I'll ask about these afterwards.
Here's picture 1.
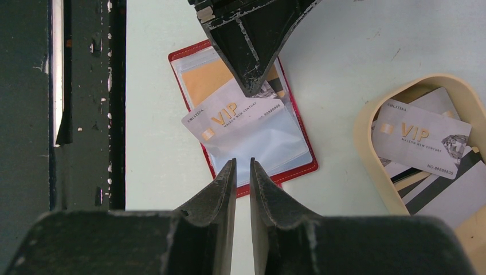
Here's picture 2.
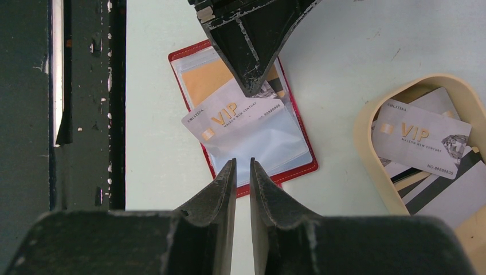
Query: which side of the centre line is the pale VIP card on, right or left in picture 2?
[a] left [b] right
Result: [b]
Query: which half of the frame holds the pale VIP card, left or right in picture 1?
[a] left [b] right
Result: [b]
